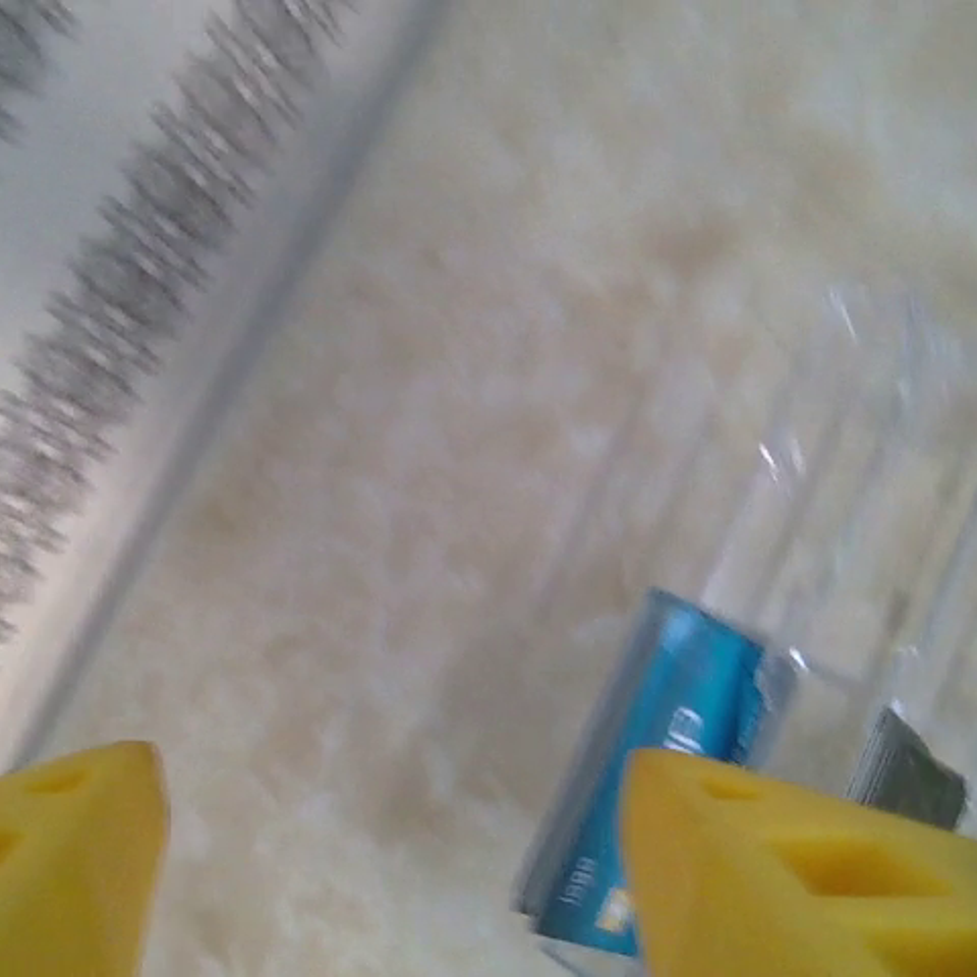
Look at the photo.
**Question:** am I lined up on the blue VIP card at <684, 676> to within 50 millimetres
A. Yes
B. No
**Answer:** B. No

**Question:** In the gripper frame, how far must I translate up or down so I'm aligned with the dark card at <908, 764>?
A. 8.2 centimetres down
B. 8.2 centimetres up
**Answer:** A. 8.2 centimetres down

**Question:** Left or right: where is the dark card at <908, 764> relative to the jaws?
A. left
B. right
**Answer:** B. right

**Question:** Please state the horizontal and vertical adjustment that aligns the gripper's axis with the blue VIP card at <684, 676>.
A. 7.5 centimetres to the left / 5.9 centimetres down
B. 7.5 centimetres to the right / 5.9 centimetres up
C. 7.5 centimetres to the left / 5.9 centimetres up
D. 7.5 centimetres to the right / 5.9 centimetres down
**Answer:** D. 7.5 centimetres to the right / 5.9 centimetres down

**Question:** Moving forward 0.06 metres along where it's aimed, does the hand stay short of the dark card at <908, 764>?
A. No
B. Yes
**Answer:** B. Yes

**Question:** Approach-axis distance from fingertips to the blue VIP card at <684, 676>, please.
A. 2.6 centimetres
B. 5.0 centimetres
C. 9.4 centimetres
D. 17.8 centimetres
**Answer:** C. 9.4 centimetres

